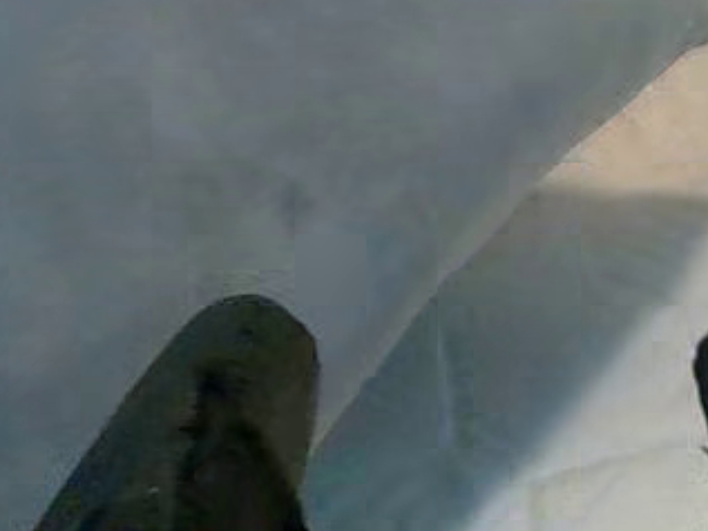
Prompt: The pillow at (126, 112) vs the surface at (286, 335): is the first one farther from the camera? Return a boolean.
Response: true

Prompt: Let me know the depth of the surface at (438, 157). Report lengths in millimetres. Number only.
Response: 255

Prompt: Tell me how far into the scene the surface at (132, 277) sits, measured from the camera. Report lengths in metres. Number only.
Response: 0.217

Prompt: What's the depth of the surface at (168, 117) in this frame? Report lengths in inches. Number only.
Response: 8.9

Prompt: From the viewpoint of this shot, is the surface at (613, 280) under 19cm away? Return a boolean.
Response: false

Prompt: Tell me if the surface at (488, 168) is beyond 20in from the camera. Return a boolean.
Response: false

